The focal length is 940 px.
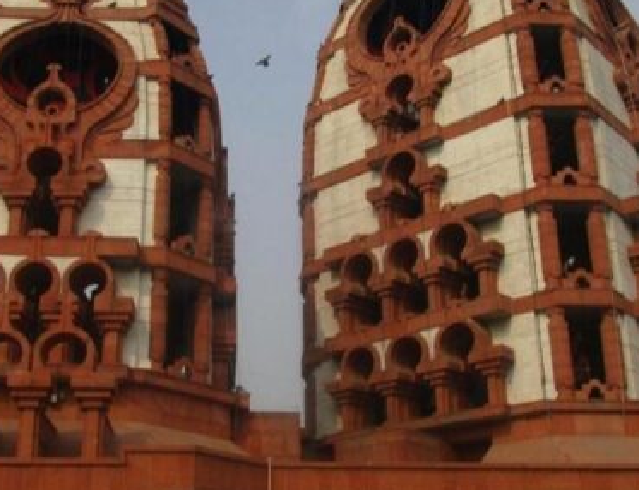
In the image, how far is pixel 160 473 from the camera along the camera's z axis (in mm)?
19397

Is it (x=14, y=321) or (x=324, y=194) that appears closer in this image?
(x=14, y=321)

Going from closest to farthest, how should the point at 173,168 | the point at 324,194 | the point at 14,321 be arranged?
1. the point at 14,321
2. the point at 173,168
3. the point at 324,194

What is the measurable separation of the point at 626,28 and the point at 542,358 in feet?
53.7

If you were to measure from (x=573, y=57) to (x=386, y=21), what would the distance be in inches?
379

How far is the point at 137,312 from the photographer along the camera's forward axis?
88.1 feet

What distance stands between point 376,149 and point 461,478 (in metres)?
16.2

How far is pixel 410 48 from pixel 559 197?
9.25 metres

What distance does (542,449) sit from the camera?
26444 millimetres

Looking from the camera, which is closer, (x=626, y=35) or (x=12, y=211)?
(x=12, y=211)

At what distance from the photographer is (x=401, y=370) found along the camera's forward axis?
1220 inches

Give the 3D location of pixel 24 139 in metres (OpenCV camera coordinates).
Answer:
(-8.99, -3.22, 28.35)

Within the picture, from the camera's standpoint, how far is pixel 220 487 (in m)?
20.0

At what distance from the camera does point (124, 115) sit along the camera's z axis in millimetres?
29445

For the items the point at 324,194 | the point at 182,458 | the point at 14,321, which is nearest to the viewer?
the point at 182,458

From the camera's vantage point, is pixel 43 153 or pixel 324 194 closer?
pixel 43 153

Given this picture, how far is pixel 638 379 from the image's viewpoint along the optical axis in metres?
28.6

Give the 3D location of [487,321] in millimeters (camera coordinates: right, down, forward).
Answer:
(5271, 2423, 30173)

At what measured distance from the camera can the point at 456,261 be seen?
31.8 metres

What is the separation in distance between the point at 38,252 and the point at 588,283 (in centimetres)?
1647

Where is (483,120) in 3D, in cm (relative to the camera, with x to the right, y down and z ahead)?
(555, -420, 3280)

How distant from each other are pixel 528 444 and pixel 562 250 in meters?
9.46

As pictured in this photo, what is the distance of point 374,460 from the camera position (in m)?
28.0
